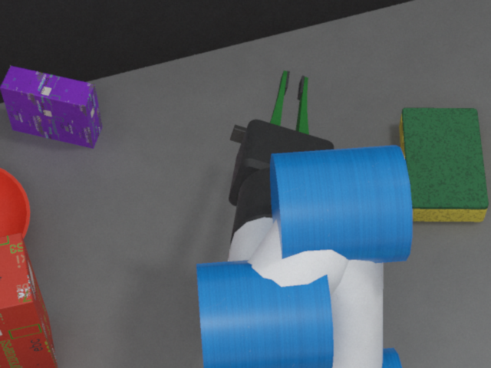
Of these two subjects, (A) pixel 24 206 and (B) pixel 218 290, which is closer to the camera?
(B) pixel 218 290

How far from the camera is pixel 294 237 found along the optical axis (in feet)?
2.425

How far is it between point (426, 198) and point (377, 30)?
231 millimetres

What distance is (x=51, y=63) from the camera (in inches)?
54.35

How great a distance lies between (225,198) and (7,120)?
23.7cm

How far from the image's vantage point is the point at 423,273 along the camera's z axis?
1.071 meters

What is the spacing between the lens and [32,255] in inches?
42.54

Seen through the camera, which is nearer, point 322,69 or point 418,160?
point 418,160

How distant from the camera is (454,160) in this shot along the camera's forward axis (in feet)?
3.615

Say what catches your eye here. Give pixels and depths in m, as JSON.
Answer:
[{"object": "box", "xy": [52, 106], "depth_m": 1.100}]

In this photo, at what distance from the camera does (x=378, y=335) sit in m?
0.800

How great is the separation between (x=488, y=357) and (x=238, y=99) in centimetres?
36.0

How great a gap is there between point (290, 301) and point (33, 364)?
32.1 centimetres

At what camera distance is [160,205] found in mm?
1110

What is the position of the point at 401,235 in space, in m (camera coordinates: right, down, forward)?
(0.100, 0.033, 0.744)

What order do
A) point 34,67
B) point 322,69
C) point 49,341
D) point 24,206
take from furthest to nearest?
point 34,67
point 322,69
point 24,206
point 49,341

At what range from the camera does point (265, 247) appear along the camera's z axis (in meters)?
0.761

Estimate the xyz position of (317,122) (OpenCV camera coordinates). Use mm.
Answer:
(72, -62, 1162)
